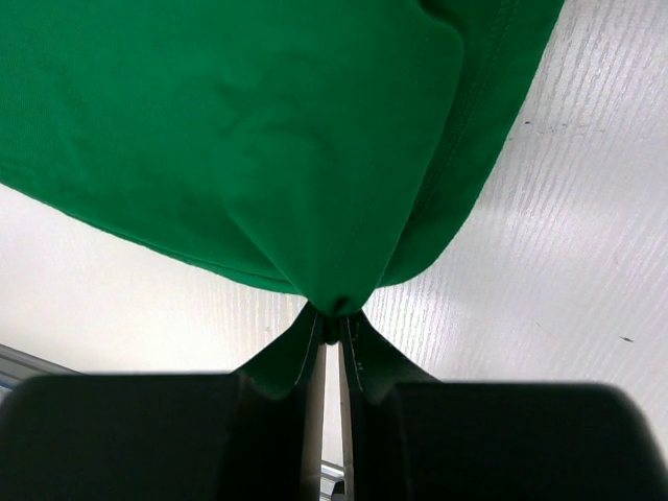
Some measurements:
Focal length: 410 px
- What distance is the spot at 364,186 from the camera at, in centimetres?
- 17.3 centimetres
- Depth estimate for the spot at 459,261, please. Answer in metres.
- 0.193 metres
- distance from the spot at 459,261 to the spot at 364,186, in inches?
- 2.4 inches
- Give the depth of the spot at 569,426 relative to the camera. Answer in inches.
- 1.2 inches
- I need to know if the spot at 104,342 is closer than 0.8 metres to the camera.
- Yes
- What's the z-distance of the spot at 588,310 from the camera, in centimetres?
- 18.5 centimetres
